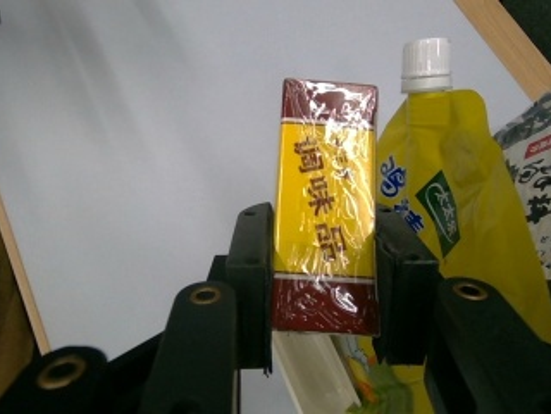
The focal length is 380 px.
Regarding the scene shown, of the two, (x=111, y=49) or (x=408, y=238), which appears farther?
(x=111, y=49)

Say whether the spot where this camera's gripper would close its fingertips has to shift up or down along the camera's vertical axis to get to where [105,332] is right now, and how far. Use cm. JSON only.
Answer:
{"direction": "down", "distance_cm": 9.2}

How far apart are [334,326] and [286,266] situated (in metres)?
0.02

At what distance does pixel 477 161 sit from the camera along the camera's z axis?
0.428ft

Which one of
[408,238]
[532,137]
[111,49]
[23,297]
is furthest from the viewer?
[111,49]

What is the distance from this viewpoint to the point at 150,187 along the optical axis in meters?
0.34

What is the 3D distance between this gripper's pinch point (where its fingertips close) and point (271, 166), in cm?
24.0

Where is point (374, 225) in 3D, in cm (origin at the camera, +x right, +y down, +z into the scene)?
(2.4, 0.4, 9.0)

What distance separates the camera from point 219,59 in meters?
0.38

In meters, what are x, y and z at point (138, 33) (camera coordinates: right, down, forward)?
(-0.140, -0.177, 0.383)

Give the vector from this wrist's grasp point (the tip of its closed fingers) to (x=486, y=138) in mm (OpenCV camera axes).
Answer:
(62, -30, 15)

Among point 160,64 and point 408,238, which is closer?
point 408,238

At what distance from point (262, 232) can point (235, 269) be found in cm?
1.6

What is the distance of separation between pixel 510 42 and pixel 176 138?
0.40 m

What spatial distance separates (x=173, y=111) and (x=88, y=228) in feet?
0.43

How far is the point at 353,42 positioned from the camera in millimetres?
398

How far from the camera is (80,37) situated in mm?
377

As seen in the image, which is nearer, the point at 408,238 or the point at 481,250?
the point at 408,238

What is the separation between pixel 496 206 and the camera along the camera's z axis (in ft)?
0.40

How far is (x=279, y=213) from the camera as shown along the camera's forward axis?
0.09 m

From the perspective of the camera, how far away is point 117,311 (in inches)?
11.86

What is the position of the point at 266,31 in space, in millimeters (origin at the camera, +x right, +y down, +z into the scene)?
(-10, -185, 394)

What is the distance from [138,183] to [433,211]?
10.12 inches

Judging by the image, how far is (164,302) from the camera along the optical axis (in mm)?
305

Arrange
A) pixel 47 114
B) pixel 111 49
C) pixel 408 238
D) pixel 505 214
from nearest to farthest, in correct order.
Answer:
pixel 408 238
pixel 505 214
pixel 47 114
pixel 111 49

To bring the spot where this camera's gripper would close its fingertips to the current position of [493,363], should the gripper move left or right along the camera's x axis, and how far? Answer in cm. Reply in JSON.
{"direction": "right", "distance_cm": 2.0}

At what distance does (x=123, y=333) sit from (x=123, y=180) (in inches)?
5.14
